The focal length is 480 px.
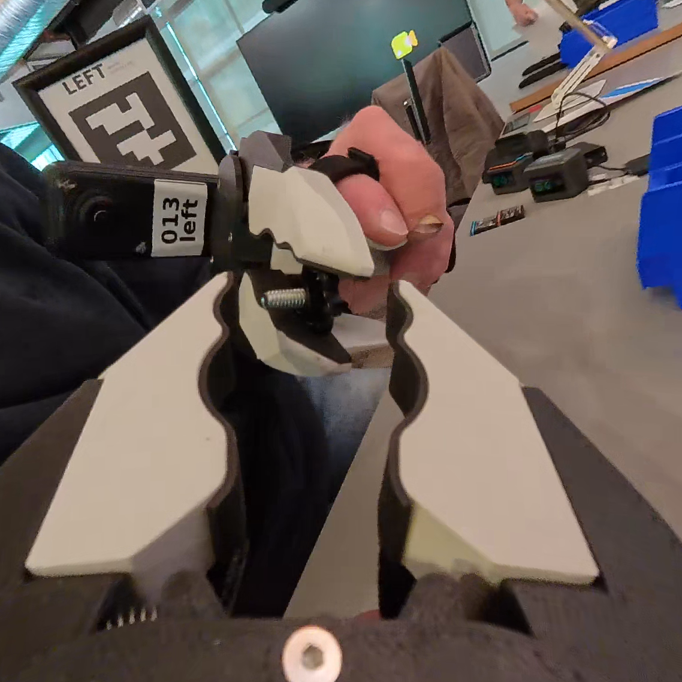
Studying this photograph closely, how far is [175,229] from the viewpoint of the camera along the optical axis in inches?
9.61

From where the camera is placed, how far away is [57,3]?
3613mm

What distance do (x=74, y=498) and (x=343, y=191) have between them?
0.487 feet

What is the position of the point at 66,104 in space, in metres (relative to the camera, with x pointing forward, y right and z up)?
(0.747, -0.450, 0.386)

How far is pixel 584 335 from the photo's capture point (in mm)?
406

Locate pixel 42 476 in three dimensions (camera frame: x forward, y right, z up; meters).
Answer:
(0.071, -0.045, -0.020)

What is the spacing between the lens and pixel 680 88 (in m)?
0.965

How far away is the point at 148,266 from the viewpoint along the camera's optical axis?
397 mm

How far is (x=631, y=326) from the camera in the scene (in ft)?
1.273

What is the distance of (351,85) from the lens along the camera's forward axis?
3676 mm

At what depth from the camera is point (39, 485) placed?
7.0cm

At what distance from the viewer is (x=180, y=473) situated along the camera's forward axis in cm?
7.3

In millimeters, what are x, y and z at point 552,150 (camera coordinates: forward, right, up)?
(976, 413, 379)
